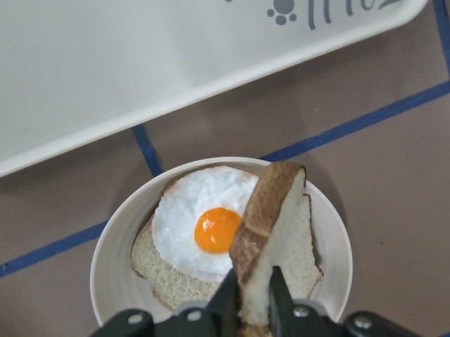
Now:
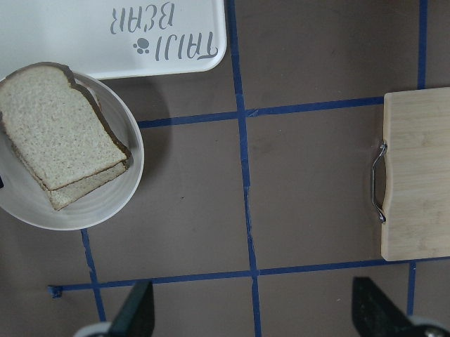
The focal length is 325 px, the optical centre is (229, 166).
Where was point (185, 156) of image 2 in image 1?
[377, 178]
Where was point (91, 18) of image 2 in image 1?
out of view
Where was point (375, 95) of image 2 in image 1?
out of view
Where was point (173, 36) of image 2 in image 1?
out of view
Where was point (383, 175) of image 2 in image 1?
out of view
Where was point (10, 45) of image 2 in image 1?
[44, 72]
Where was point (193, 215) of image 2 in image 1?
[400, 264]
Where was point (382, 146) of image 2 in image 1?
out of view
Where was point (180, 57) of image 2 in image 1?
[350, 13]
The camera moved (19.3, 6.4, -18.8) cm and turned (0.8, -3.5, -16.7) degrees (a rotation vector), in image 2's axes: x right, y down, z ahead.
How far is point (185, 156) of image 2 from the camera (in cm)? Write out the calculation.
In image 1: (377, 178)
Lens distortion: small
Without the rotation = (377, 178) rotated by (-0.8, 3.5, 16.7) degrees = (391, 229)
Parallax in x = 391 - 185 = 206 px
Pixels from centre = 391 - 229 = 162 px
Depth = (focal length × move right - pixels from centre × move ahead) / parallax = (325 × 19.3 - 162 × (-18.8)) / 206 = (6272.5 - (-3045.6)) / 206 = 9318.1 / 206 = 45.2 cm
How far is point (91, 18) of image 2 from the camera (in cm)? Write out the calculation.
In image 1: out of view, so can't triangulate
Estimated depth ≈ 40.6 cm
